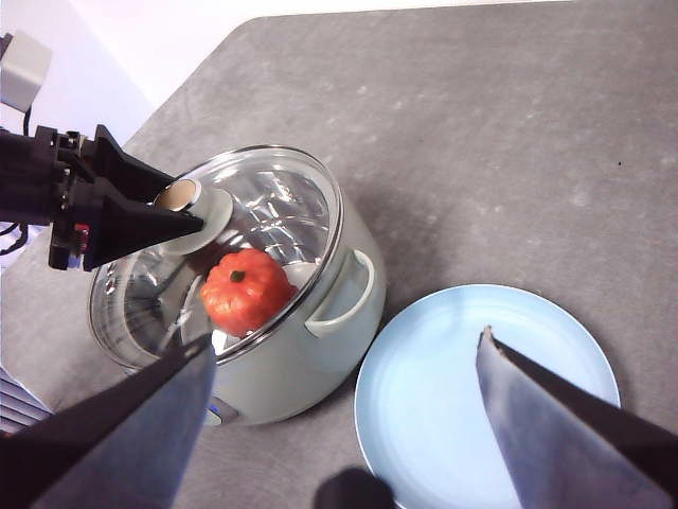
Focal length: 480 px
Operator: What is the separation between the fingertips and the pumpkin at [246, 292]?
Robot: Approximately 28.7 cm
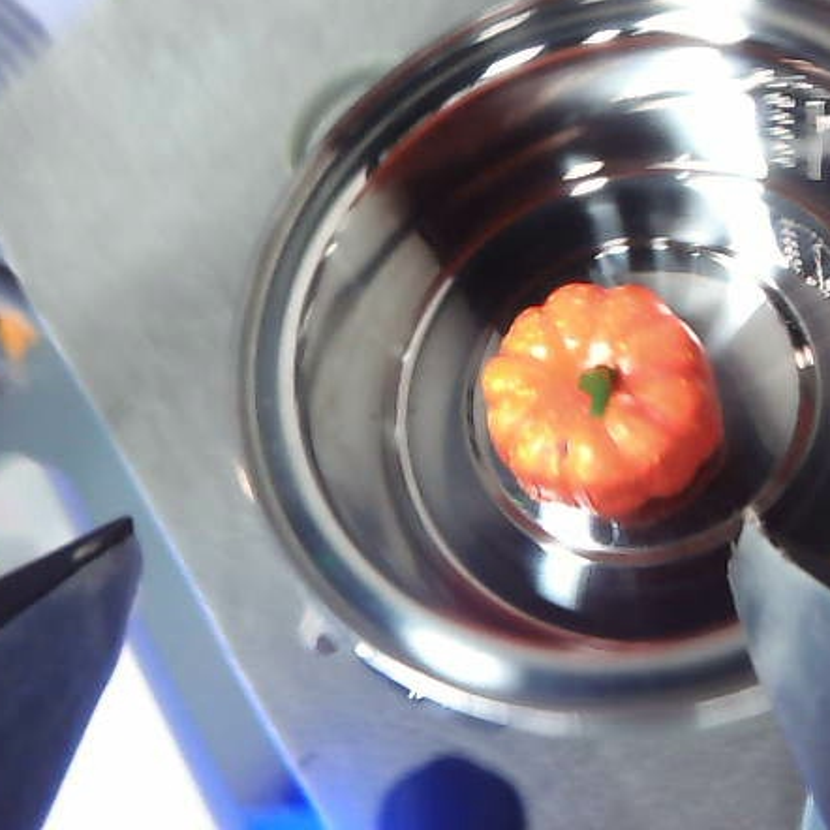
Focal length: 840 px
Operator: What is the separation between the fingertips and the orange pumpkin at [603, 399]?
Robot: Approximately 13.8 cm
